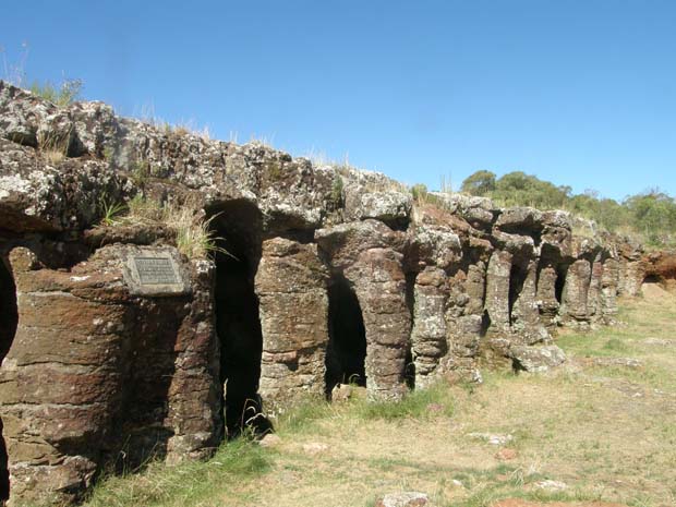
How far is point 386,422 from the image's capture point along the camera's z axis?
352 inches

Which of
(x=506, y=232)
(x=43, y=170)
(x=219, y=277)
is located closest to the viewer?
(x=43, y=170)

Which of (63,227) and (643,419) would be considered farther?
(643,419)

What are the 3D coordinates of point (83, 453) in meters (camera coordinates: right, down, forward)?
(-2.36, 1.85, 5.53)

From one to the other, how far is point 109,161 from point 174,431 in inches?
128

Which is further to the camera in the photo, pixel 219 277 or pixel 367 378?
pixel 219 277

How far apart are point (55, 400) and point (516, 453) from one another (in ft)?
18.0

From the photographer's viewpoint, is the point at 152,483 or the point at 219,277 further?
the point at 219,277

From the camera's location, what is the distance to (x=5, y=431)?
542 cm

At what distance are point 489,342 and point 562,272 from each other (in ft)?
32.6

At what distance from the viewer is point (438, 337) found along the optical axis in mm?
10414

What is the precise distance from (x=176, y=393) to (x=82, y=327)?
1332 mm

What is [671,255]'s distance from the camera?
93.7ft

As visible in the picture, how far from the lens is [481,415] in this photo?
31.1 ft

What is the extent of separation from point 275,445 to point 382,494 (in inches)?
88.8

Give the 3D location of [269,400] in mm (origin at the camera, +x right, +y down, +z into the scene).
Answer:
(-1051, 2271, 9211)

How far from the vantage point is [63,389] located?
5.42 meters

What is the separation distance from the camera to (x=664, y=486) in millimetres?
6418

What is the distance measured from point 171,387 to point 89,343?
45.3 inches

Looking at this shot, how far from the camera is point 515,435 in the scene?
8398 millimetres

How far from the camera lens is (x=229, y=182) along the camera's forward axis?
8680 millimetres

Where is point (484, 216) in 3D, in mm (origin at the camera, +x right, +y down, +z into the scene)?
(3264, -825, 13289)

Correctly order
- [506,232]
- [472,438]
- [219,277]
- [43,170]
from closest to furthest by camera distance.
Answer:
[43,170] < [472,438] < [219,277] < [506,232]
